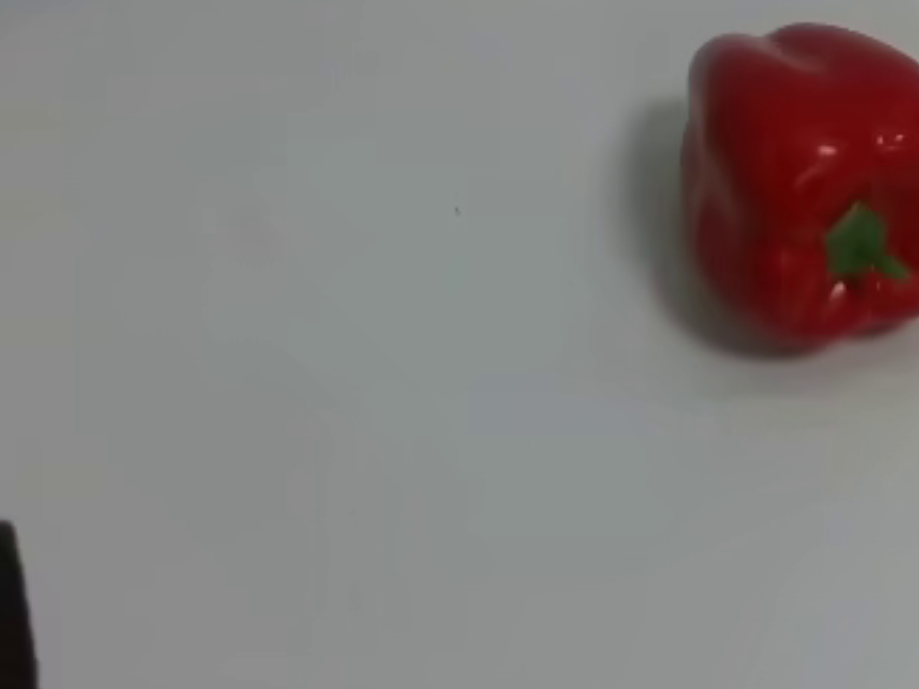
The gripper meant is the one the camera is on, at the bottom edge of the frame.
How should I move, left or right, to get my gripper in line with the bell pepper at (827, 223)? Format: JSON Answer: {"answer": "right"}
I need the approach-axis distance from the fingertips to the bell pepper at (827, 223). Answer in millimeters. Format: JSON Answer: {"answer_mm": 294}
